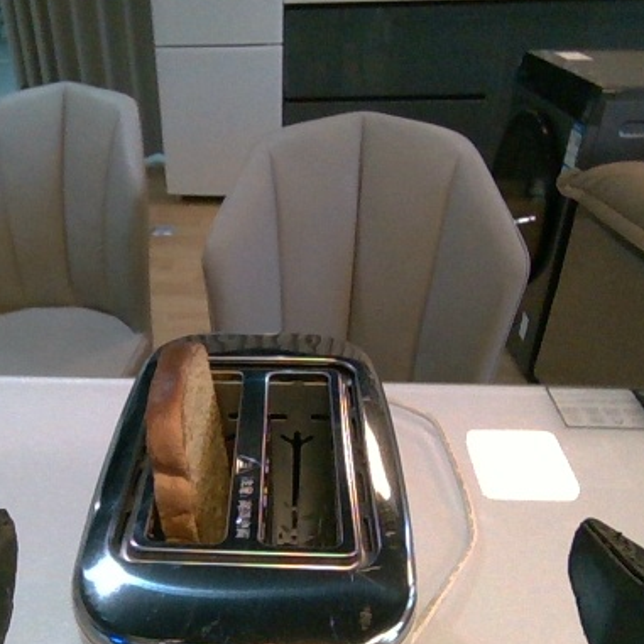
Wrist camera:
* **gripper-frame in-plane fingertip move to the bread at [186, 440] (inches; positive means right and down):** [-1.3, 4.7]
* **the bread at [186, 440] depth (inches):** 13.1
